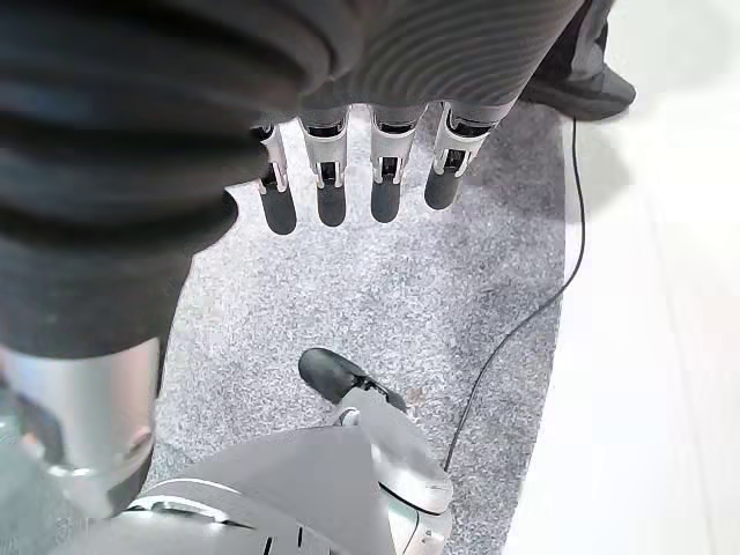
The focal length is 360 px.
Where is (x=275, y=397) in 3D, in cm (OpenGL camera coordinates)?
(-13.2, -17.6, -62.3)

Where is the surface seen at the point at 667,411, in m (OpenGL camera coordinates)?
(0.543, -0.201, -0.630)

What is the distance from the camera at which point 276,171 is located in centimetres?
14.5

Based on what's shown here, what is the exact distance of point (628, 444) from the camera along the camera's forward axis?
614 mm

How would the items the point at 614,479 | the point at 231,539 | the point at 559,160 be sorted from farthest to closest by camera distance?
the point at 559,160 → the point at 614,479 → the point at 231,539

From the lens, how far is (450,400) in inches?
24.79

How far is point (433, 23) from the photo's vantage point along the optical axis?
69mm

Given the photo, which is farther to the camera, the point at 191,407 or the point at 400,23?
the point at 191,407

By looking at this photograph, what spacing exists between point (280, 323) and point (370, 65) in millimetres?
606

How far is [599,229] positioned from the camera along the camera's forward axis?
2.415 feet

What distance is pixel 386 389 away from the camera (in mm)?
626

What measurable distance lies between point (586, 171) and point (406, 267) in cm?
45.3

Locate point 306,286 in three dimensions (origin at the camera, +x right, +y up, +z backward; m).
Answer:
(-0.086, 0.016, -0.683)

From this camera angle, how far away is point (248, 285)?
2.221ft

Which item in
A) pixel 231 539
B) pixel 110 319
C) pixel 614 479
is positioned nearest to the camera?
pixel 110 319

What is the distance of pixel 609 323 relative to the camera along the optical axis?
2.215 feet

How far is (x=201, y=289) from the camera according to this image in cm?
67.3

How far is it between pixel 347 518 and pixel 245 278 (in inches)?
22.34

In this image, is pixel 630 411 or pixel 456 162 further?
pixel 630 411

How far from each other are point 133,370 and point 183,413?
2.074 feet

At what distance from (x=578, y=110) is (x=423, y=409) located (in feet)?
2.44

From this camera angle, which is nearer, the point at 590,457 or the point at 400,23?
the point at 400,23

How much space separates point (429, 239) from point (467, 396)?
0.30 metres
